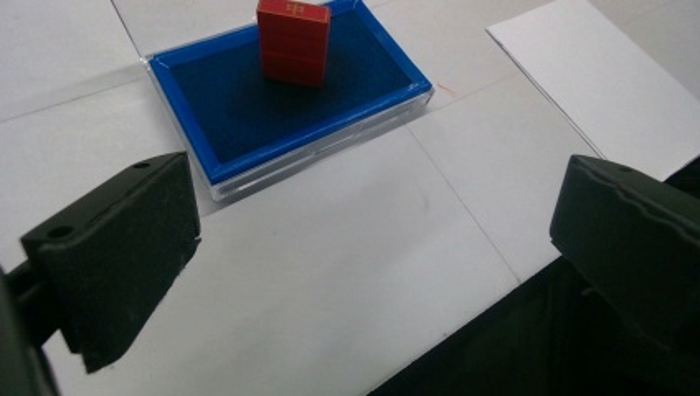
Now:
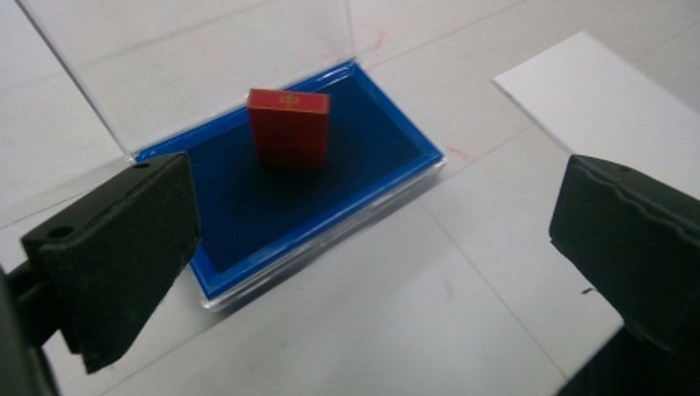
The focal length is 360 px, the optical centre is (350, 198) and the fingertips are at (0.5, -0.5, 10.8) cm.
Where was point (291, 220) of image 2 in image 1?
[288, 127]
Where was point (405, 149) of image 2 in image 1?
[397, 77]
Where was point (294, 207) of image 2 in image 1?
[292, 117]
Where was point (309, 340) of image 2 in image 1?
[298, 232]
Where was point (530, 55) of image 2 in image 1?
[525, 10]
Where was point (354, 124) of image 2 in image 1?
[352, 51]
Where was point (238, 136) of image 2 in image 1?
[245, 50]
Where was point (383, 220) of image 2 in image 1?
[373, 139]
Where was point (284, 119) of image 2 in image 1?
[289, 27]
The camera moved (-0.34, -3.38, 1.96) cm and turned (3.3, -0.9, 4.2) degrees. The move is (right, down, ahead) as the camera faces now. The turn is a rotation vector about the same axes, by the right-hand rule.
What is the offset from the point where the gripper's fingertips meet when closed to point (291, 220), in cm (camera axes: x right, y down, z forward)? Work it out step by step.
Same point in image 1: (288, 127)
Lens distortion: small
Corrected for the turn = (288, 127) rotated by (-3.3, 0.9, -4.2) degrees = (290, 153)
Shift in y = 153 - 220 = -67 px
Pixels from centre = 153 - 198 = -45 px
Depth = (focal length * move down - pixels from centre * move ahead) / shift = (360 * (-3.38) - (-45) * 1.96) / (-67) = (-1216.8 - (-88.2)) / (-67) = -1128.6 / (-67) = 16.8 cm
Right of the camera = (x - centre x) * depth / focal length = (291 - 350) * 16.8 / 360 = -2.8 cm
Down from the camera = (y - centre y) * depth / focal length = (220 - 198) * 16.8 / 360 = 1.0 cm
From the fingertips = (right, down, depth) - fingertips = (-2.8, 1.0, 16.8) - (0.5, -0.5, 10.8) = (-3.3, 1.5, 6.0) cm
If I closed now, would that point be between the fingertips? no
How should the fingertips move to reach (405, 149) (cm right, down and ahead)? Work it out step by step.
Same point in image 1: (397, 77)
Lens distortion: small
Corrected for the turn = (397, 77) rotated by (-3.3, 0.9, -4.2) degrees = (394, 96)
Shift in y = 96 - 149 = -53 px
Pixels from centre = 96 - 198 = -102 px
Depth = (focal length * move down - pixels from centre * move ahead) / shift = (360 * (-3.38) - (-102) * 1.96) / (-53) = (-1216.8 - (-199.92)) / (-53) = -1016.88 / (-53) = 19.2 cm
Right of the camera = (x - centre x) * depth / focal length = (405 - 350) * 19.2 / 360 = 2.9 cm
Down from the camera = (y - centre y) * depth / focal length = (149 - 198) * 19.2 / 360 = -2.6 cm
From the fingertips = (right, down, depth) - fingertips = (2.9, -2.6, 19.2) - (0.5, -0.5, 10.8) = (2.4, -2.1, 8.4) cm
If I closed now, would that point be between the fingertips? no
